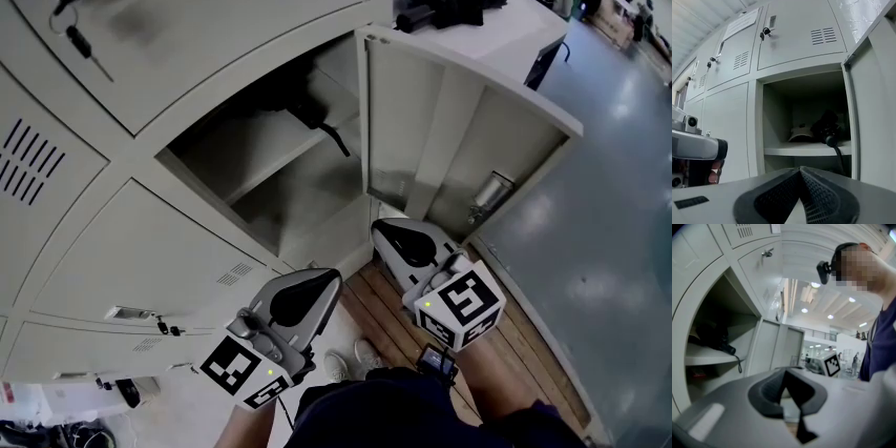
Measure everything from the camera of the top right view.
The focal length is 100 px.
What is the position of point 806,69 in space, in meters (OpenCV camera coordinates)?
(0.056, -0.112, 0.255)

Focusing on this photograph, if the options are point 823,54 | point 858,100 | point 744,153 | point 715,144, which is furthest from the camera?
point 744,153

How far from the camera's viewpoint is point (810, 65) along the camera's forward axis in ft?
0.806

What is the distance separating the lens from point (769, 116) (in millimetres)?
373

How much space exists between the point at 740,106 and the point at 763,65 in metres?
0.144

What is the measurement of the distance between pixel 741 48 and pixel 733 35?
0.484 ft

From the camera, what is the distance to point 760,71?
0.310 metres

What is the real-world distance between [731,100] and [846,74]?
355 millimetres

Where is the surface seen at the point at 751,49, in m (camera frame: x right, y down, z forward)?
(-0.125, -0.229, 0.349)

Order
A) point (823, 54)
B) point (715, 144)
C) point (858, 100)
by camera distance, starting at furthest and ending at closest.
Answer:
point (823, 54), point (858, 100), point (715, 144)

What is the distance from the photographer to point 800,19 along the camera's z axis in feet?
0.941

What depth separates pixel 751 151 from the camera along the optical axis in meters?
0.282

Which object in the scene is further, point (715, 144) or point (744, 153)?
point (744, 153)

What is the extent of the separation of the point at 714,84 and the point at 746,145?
0.316m

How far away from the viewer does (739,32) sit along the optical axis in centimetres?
41.6

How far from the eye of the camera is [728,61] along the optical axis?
1.299 feet

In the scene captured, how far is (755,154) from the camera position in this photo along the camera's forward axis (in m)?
0.275

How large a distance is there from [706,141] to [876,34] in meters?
0.271

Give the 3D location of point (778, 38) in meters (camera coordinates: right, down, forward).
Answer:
(-0.026, -0.244, 0.307)

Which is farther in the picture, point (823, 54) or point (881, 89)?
point (823, 54)

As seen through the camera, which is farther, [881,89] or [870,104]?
[870,104]

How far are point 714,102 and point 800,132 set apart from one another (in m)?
0.388

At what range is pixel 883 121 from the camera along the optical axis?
110 mm
